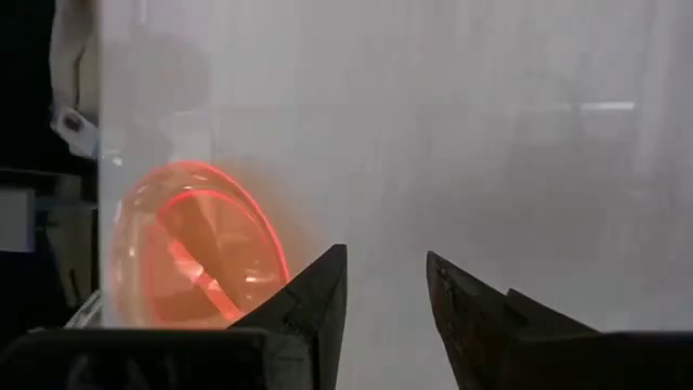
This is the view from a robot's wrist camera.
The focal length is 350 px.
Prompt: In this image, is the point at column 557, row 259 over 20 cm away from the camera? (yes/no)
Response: no

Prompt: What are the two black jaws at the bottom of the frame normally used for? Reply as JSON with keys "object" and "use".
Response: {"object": "gripper jaws", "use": "grasping and holding objects"}

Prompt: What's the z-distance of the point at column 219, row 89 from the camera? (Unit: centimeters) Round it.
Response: 22

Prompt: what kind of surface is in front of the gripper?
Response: A smooth, pale grey-white surface that's slightly glossy and shows some faint reflections.

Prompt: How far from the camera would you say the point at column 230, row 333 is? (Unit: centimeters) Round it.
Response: 4

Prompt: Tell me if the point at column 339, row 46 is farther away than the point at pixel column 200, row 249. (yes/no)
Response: no

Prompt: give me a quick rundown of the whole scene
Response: Two dark gripper fingers reach in from the bottom edge over a plain pale surface. A translucent orange round object with a bright rim sits at the left, partly behind the left finger. Past the surface's left edge it's dark, with some blurry clutter.

